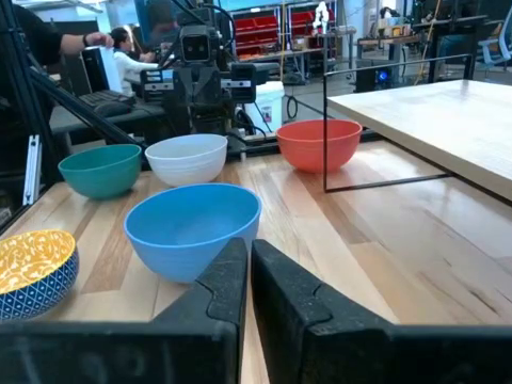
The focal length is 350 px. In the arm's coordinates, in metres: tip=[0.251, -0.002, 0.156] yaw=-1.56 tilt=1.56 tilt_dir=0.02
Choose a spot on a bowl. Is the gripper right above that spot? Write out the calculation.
Bowl: pixel (14, 273)
Going straight down, the gripper lands: below the picture
Offset right in the picture ≈ -0.254 m
Offset up in the picture ≈ 0.222 m
Picture right, in the arm's axes = (cos(yaw), sin(yaw)) = (cos(-1.56), sin(-1.56)) = (0.011, -1.000)
Picture up, in the arm's axes = (-sin(yaw), cos(yaw)) = (1.000, 0.011)
Move = offset right * picture right + offset up * picture up = -0.254 * (0.011, -1.000) + 0.222 * (1.000, 0.011) = (0.219, 0.256) m
New position = tip + move = (0.251, -0.002) + (0.219, 0.256) = (0.470, 0.254) m
Distance to move = sqrt(0.219^2 + 0.256^2) = 0.337 m
Lined up (within 0.02 m)? 0.337 >= 0.02, so no
